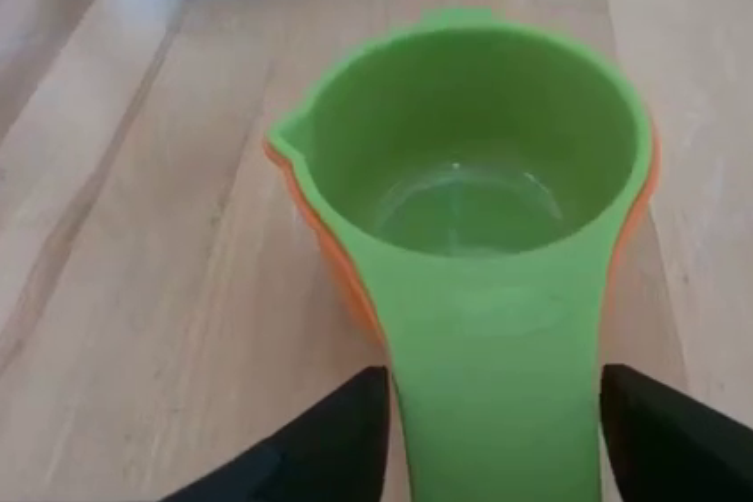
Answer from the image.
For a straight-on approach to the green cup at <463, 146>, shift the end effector 0.3 centimetres to the left and 3.6 centimetres up.
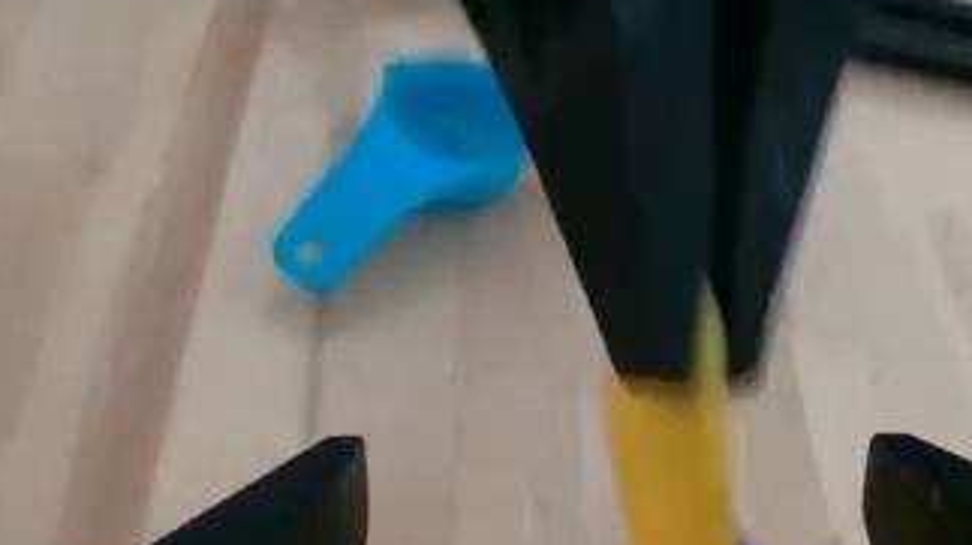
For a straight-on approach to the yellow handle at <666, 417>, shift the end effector 0.6 centimetres to the right and 0.5 centimetres up.
